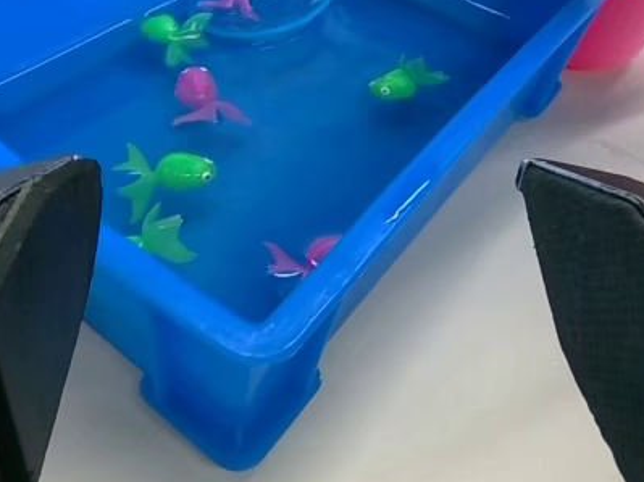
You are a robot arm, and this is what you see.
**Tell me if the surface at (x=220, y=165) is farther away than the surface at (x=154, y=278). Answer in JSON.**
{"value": true}

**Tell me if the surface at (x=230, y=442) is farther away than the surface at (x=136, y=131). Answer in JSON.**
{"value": false}

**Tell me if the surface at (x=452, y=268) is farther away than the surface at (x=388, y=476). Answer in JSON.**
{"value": true}

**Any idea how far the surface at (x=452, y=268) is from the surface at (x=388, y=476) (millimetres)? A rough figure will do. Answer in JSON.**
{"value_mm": 86}

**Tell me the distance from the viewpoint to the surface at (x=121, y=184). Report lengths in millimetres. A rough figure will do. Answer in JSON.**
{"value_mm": 238}

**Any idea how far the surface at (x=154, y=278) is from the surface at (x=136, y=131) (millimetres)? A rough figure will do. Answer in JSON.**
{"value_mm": 134}

